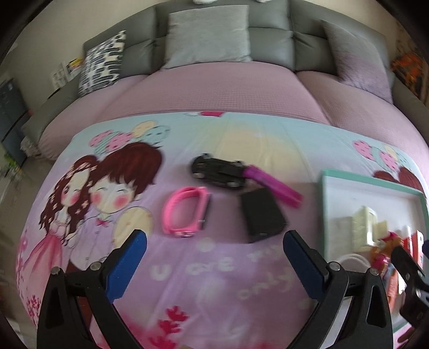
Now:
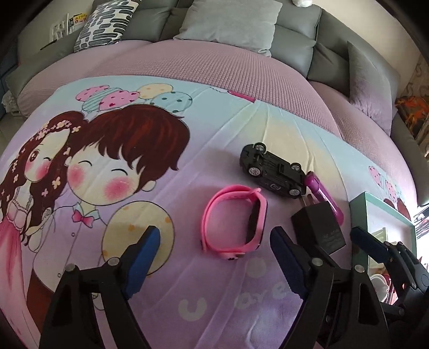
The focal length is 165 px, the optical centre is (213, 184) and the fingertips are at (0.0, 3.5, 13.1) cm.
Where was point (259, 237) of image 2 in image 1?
[196, 220]
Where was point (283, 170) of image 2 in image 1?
[222, 169]
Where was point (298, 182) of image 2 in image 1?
[236, 176]
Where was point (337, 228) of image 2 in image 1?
[274, 210]
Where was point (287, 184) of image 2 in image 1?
[227, 179]
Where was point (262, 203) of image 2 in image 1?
[202, 197]
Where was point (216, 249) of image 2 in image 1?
[171, 229]
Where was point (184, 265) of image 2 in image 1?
[157, 243]
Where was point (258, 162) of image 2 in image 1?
[201, 168]
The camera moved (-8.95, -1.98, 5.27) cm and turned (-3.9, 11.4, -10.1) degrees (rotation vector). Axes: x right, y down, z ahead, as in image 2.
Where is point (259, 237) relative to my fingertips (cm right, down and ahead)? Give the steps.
Same point in image 1: (196, 220)
Lens distortion: small
Corrected for the turn = (196, 220) rotated by (3.9, -11.4, 10.1) degrees = (157, 203)
Parallax in x = 157 - 259 = -102 px
Pixels from centre = 157 - 213 = -56 px
Depth = (focal length * move right - pixels from centre * move ahead) / parallax = (165 * (-8.95) - (-56) * 5.27) / (-102) = (-1476.75 - (-295.12)) / (-102) = -1181.63 / (-102) = 11.6 cm
Right of the camera ≈ 3.4 cm
Down from the camera ≈ 3.9 cm
Offset = (right, down, depth) - fingertips = (3.4, 3.9, 11.6) - (0.0, 3.5, 13.1) = (3.4, 0.4, -1.5) cm
Would closing now pinch that exact spot? maybe
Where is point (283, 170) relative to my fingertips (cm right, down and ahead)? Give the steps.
Same point in image 1: (222, 169)
Lens distortion: small
Corrected for the turn = (222, 169) rotated by (3.9, -11.4, 10.1) degrees = (193, 156)
Parallax in x = 193 - 283 = -90 px
Pixels from centre = 193 - 213 = -20 px
Depth = (focal length * move right - pixels from centre * move ahead) / parallax = (165 * (-8.95) - (-20) * 5.27) / (-90) = (-1476.75 - (-105.4)) / (-90) = -1371.35 / (-90) = 15.2 cm
Right of the camera ≈ 6.9 cm
Down from the camera ≈ -1.5 cm
Offset = (right, down, depth) - fingertips = (6.9, -1.5, 15.2) - (0.0, 3.5, 13.1) = (6.9, -5.0, 2.1) cm
Would closing now pinch that exact spot? no
